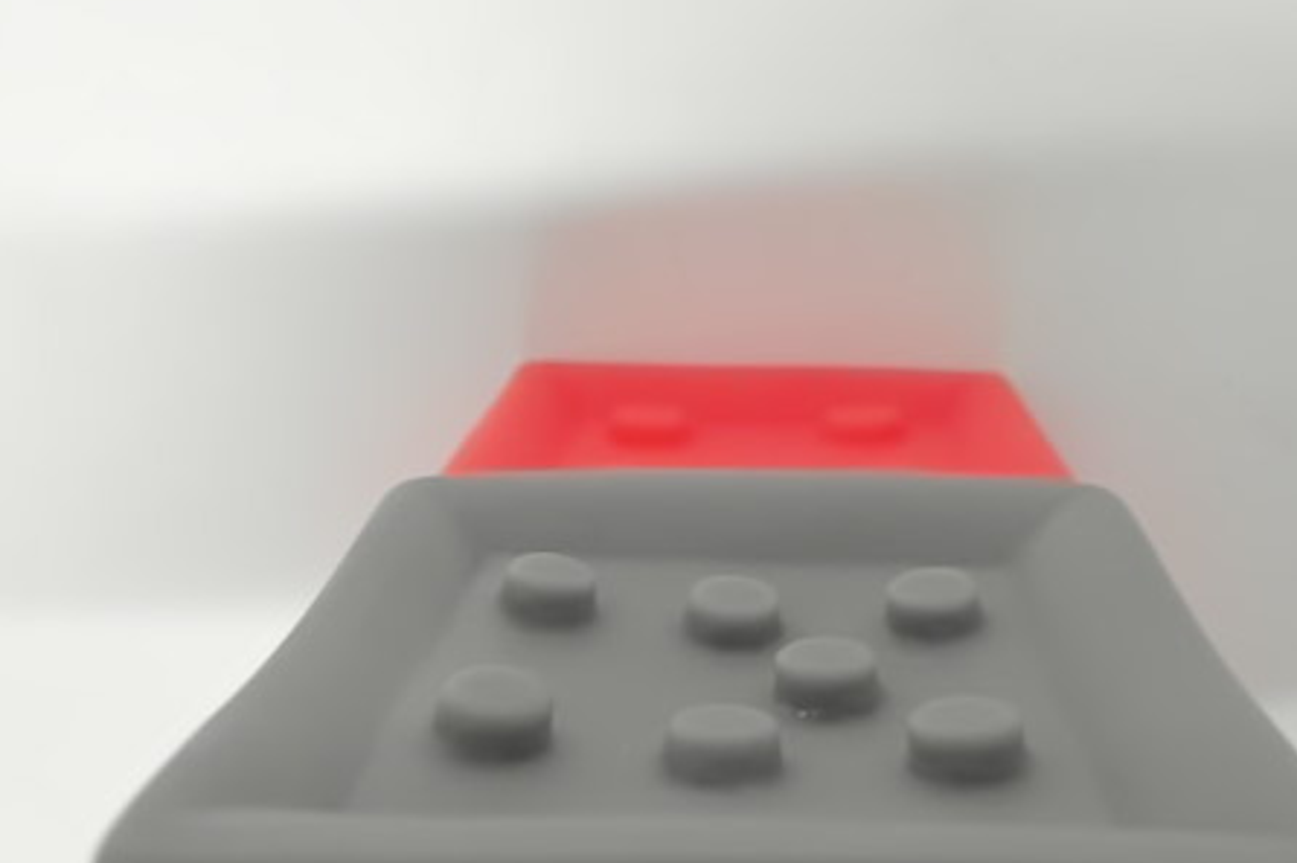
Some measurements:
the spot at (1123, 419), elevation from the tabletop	0.0 centimeters.
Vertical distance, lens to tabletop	15.9 centimeters.
